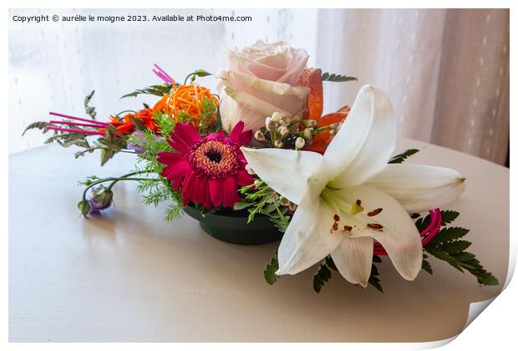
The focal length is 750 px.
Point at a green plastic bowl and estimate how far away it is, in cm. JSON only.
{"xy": [236, 226], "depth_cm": 74.5}
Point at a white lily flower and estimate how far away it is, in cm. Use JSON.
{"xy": [354, 195], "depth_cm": 66.1}
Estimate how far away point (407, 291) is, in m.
0.714
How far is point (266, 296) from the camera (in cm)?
70.7
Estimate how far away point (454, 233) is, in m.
0.681
